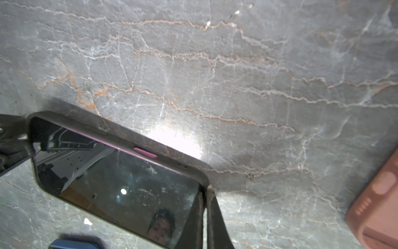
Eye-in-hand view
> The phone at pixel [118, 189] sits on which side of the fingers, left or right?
Left
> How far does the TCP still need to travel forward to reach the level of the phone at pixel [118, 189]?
18 millimeters
